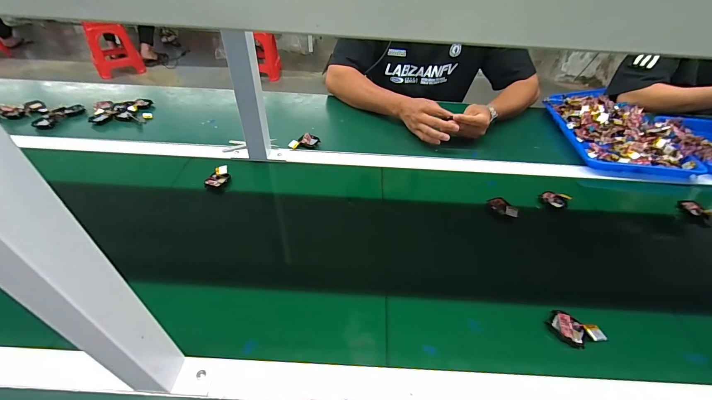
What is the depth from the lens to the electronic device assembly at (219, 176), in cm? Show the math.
Edge pixels: (226, 165), (207, 187)
Actual size across the line of sight ≈ 5.7 cm
Size in the image = √((226 - 207)² + (187 - 165)²) = 29 px
Focal length ≈ 320 px
Distance from the camera = focal length × actual size / size in the image = 320 × 5.7 / 29 = 62.9 cm
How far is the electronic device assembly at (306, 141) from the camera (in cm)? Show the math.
Edge pixels: (289, 142), (320, 141)
Actual size across the line of sight ≈ 6.9 cm
Size in the image = √((320 - 289)² + (142 - 141)²) = 31 px
Distance from the camera = focal length × actual size / size in the image = 320 × 6.9 / 31 = 71.2 cm
